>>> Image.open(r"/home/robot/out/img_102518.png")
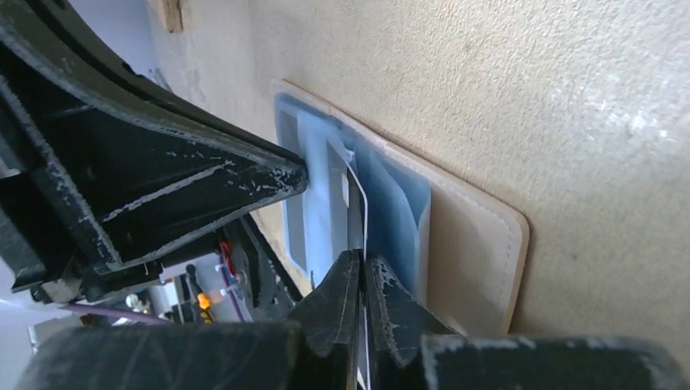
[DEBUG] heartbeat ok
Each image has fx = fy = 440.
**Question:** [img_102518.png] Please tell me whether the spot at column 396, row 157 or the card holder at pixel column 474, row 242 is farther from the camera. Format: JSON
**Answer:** {"result": "spot at column 396, row 157"}

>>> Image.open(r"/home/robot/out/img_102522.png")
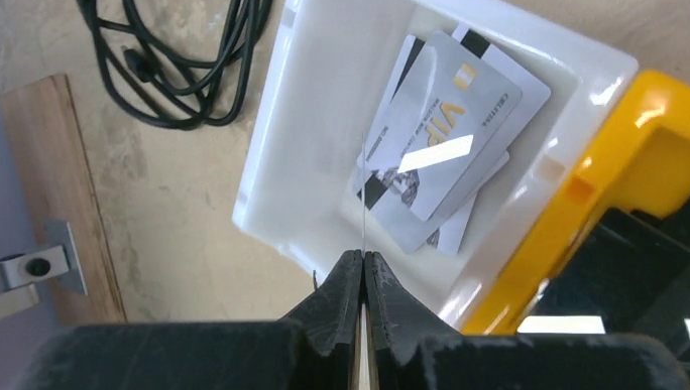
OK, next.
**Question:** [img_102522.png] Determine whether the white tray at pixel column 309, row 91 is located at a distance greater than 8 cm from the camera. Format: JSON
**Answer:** {"result": true}

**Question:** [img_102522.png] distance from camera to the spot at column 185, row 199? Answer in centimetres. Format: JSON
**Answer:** {"result_cm": 40.0}

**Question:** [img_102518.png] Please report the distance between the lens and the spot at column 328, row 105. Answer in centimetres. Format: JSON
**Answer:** {"result_cm": 18.1}

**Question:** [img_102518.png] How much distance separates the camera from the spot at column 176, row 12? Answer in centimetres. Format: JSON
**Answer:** {"result_cm": 38.4}

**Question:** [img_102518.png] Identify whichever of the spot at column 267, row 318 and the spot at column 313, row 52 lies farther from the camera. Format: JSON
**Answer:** {"result": "spot at column 267, row 318"}

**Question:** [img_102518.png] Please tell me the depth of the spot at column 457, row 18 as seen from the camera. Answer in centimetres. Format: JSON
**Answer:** {"result_cm": 10.7}

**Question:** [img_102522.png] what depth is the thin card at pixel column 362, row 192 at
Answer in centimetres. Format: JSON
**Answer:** {"result_cm": 25.9}

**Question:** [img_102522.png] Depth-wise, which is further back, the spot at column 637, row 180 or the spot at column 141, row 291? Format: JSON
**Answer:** {"result": "spot at column 141, row 291"}

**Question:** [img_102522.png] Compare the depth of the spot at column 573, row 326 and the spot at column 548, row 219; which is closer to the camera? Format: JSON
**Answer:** {"result": "spot at column 548, row 219"}

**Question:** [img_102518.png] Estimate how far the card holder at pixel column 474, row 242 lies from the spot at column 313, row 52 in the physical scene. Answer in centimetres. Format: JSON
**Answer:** {"result_cm": 10.7}

